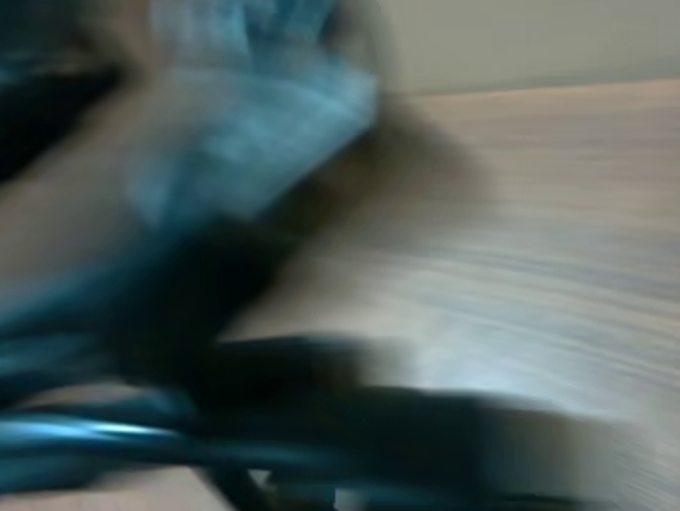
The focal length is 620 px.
Input: The spot at pixel 627,403 is how far from the spot at pixel 463,61?
A) 0.795 m
B) 0.469 m
Output: B
Input: Say how far the spot at pixel 414,327 is from the spot at pixel 551,159.
A) 0.789 m
B) 0.303 m
C) 0.188 m
D) 0.489 m
Output: C
Input: Is the gap between the camera and the spot at pixel 463,61 smaller than 0.3 m?
A) No
B) Yes
Output: A
